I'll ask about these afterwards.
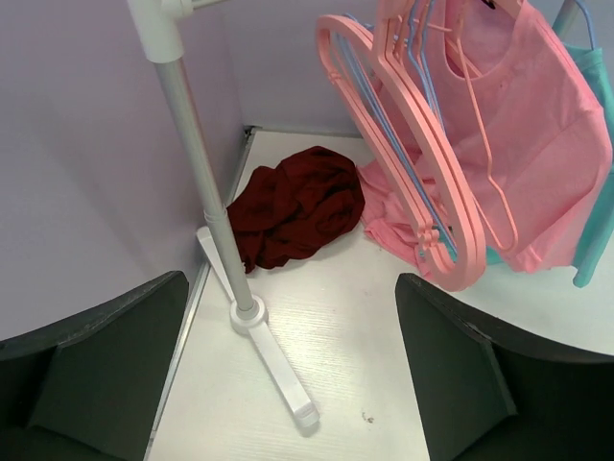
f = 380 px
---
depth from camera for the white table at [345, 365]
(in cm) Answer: 54.6
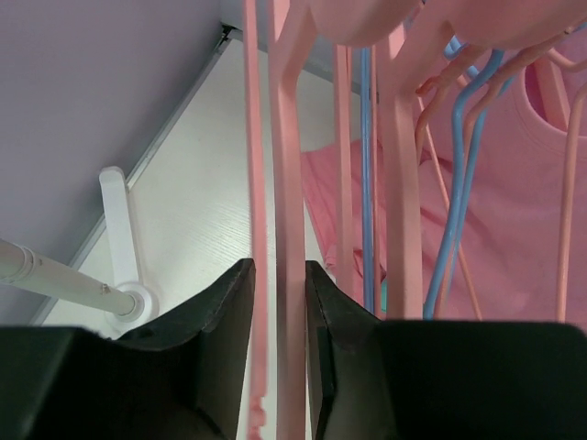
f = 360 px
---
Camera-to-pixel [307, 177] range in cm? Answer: 52.2
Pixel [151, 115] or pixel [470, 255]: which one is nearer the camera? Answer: pixel [470, 255]
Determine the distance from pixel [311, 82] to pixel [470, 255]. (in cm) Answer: 37.5
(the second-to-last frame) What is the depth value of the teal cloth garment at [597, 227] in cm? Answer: 41.4
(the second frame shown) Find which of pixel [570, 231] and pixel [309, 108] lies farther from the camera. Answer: pixel [309, 108]
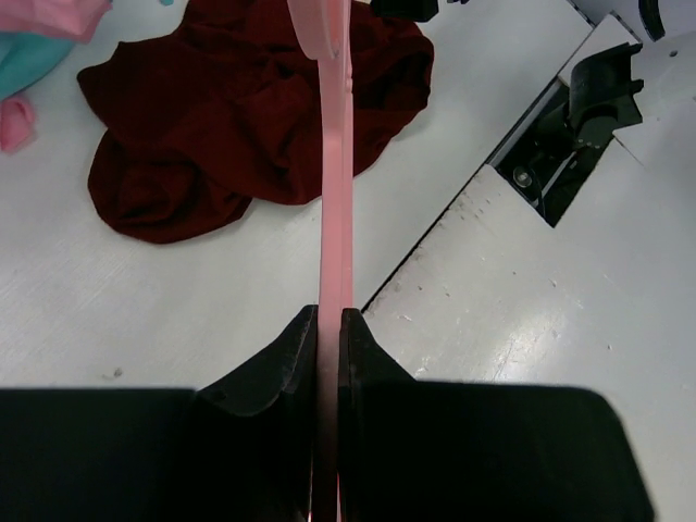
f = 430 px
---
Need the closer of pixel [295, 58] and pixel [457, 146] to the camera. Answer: pixel [295, 58]
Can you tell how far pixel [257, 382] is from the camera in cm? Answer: 8.2
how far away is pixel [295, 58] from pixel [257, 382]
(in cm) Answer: 42.6
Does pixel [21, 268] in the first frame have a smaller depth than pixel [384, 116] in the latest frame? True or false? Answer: True.
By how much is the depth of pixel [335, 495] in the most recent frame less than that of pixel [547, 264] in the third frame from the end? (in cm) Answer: 32.2
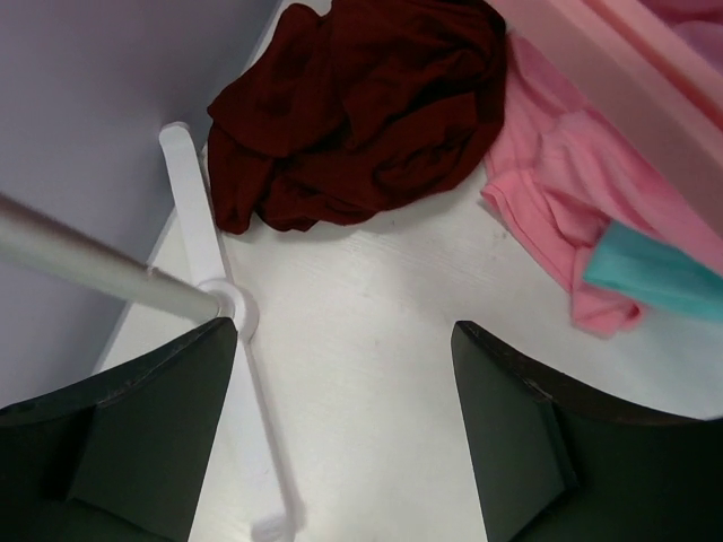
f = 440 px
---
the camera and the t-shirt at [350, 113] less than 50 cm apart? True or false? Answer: True.
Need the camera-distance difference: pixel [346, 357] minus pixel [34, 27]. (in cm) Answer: 9.8
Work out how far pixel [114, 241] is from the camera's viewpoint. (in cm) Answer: 39.1
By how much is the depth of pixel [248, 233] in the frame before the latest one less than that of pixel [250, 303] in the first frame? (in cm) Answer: 10.4
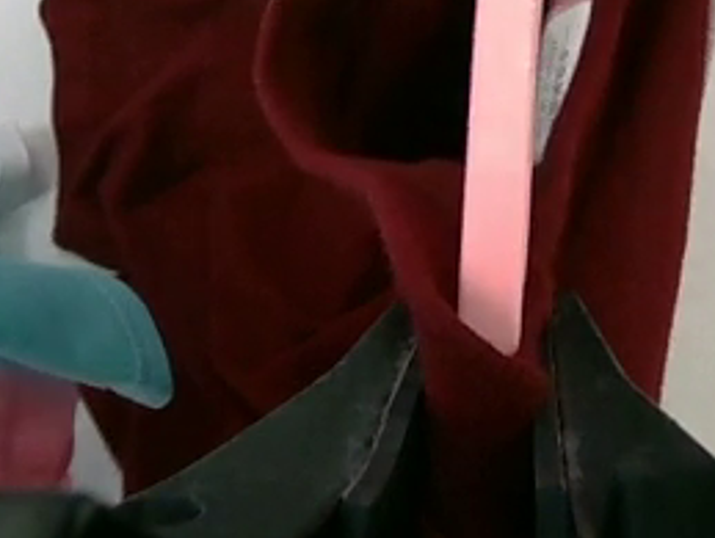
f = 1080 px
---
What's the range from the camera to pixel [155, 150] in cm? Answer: 47.1
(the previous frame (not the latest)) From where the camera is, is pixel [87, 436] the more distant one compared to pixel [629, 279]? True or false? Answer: False.
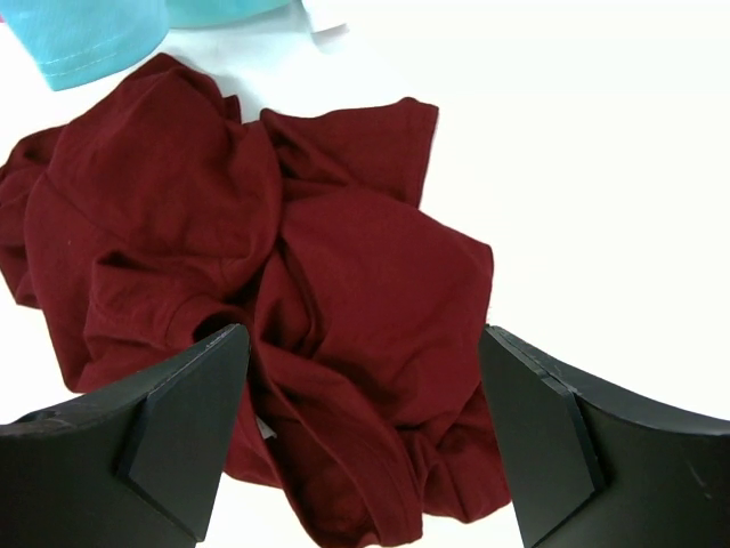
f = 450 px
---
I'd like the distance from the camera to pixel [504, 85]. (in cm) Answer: 33.1
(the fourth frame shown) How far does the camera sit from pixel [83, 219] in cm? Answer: 35.0
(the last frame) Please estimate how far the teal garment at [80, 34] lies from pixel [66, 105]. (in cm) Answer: 20.4
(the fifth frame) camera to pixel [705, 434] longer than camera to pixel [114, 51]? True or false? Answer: False.
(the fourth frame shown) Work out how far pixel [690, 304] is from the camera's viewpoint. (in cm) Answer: 30.4
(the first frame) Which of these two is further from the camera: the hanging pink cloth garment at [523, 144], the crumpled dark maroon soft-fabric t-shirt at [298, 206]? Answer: crumpled dark maroon soft-fabric t-shirt
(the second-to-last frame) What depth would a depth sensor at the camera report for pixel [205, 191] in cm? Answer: 46.0
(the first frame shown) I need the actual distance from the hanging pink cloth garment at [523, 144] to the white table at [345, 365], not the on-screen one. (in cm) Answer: 37.0
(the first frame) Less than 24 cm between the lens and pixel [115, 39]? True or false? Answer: False.
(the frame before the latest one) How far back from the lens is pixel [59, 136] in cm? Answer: 49.8
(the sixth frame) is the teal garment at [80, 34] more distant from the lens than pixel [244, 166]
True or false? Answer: False.
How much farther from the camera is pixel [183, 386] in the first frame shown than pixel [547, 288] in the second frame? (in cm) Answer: 27.6
